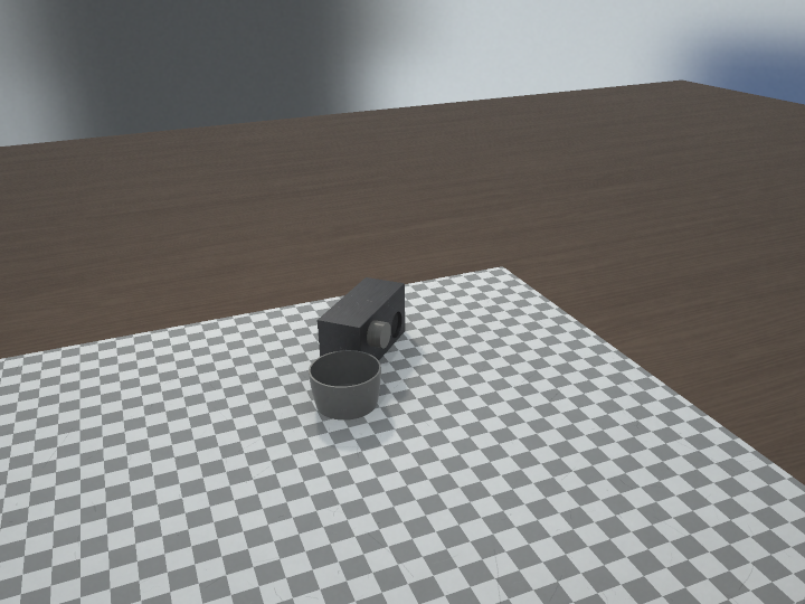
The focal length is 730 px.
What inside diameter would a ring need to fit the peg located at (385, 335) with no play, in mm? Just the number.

31

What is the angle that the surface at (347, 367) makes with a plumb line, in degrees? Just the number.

6

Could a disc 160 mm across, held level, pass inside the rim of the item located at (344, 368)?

No

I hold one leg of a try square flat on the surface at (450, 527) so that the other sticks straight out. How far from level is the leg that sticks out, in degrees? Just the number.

90

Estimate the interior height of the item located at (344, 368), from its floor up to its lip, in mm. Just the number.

41

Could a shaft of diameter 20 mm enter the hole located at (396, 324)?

Yes

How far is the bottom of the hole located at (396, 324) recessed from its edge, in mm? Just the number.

6

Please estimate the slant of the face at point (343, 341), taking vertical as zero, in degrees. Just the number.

0

